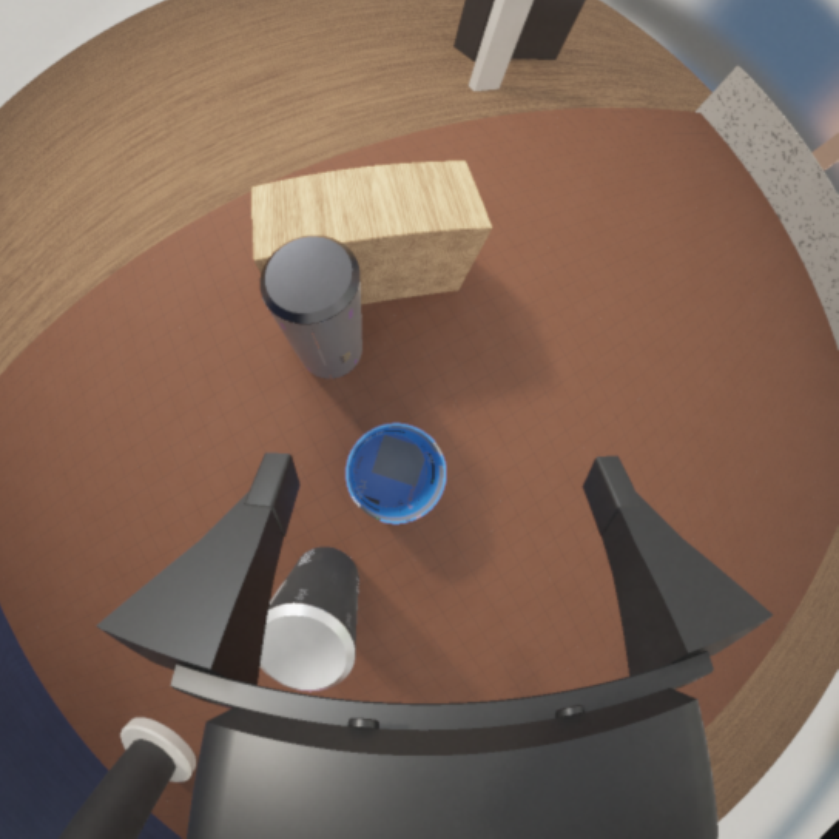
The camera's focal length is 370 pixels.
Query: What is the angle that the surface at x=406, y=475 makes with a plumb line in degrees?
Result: 90 degrees
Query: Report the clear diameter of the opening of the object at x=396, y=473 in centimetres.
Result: 6 centimetres
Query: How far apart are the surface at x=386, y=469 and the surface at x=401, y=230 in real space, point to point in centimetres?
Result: 18 centimetres
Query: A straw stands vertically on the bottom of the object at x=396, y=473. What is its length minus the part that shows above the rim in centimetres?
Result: 6 centimetres
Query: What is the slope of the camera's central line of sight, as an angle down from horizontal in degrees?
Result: 80 degrees
